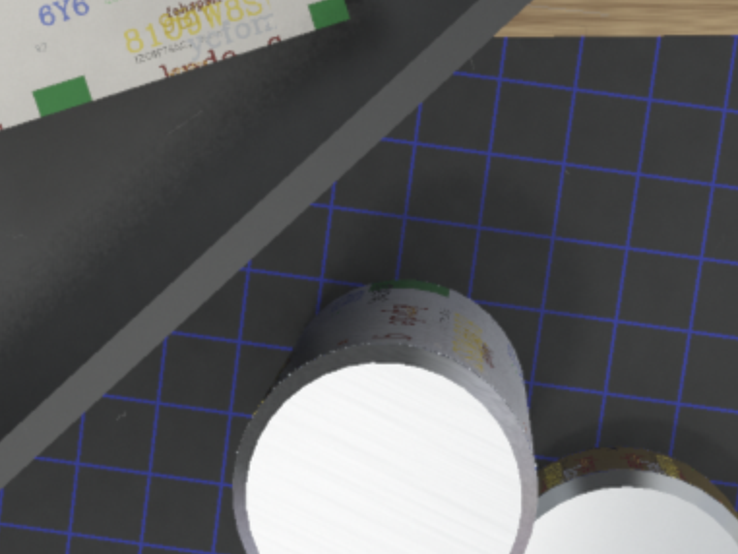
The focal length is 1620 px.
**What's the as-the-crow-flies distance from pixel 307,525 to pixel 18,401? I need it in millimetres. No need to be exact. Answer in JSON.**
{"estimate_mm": 146}

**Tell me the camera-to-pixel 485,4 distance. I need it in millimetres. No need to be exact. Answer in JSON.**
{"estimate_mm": 263}

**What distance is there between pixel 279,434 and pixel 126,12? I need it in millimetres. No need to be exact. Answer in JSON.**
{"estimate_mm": 131}

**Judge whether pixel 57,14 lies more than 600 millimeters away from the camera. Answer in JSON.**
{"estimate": false}

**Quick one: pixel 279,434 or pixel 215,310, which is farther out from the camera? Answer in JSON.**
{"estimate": "pixel 215,310"}

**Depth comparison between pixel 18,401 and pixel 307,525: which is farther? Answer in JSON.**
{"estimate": "pixel 18,401"}

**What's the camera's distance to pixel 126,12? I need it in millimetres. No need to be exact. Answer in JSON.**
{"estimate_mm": 445}

